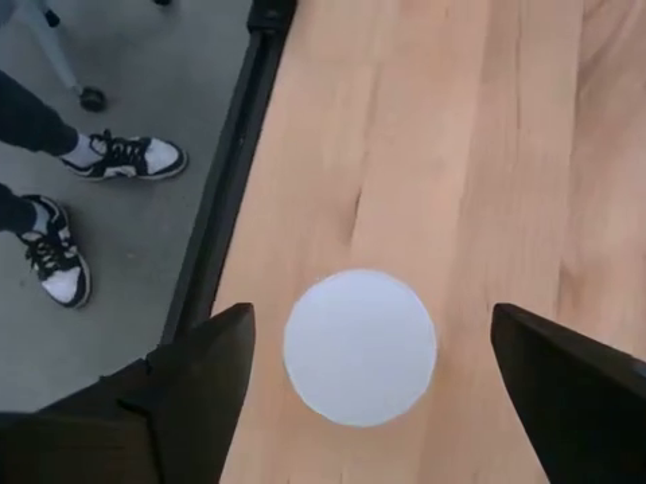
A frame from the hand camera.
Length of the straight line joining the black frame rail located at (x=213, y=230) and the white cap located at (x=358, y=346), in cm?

11.0 centimeters.

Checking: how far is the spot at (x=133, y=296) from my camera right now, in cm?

107.9 centimeters.

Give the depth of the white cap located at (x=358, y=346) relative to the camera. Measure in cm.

12.6 centimeters.

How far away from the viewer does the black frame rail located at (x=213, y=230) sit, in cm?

20.9 centimeters.

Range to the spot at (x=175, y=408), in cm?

6.5 centimeters.

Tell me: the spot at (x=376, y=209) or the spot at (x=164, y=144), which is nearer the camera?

The spot at (x=376, y=209).

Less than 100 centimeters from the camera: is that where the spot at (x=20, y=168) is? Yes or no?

No.

